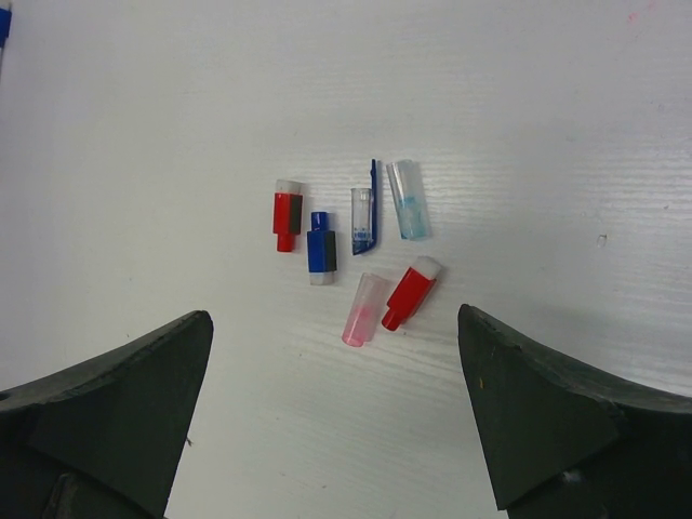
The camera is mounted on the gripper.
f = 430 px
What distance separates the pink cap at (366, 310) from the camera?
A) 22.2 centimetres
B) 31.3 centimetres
A
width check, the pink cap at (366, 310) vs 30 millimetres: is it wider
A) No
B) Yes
A
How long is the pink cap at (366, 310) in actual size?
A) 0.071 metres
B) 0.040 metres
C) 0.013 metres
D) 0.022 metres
B
